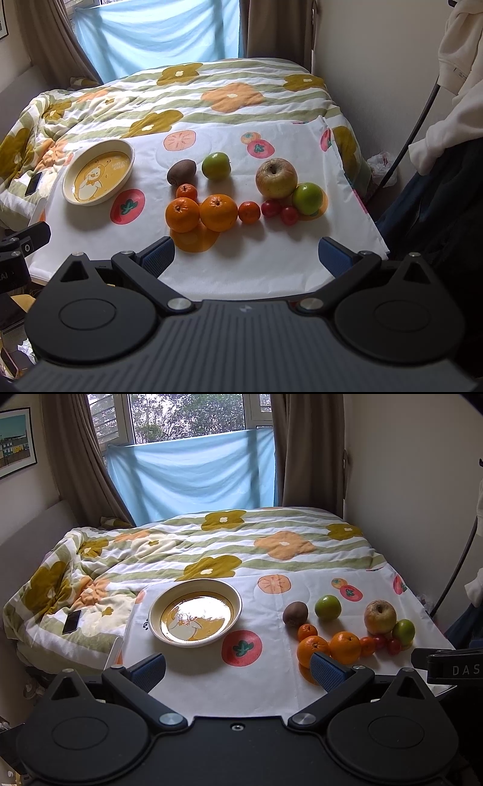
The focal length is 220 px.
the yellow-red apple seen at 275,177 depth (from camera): 36.2 cm.
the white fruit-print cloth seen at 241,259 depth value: 33.2 cm.
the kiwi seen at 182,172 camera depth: 40.9 cm.
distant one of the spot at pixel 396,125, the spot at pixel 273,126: The spot at pixel 396,125.
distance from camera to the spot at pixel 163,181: 44.0 cm.
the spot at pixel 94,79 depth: 139.8 cm.
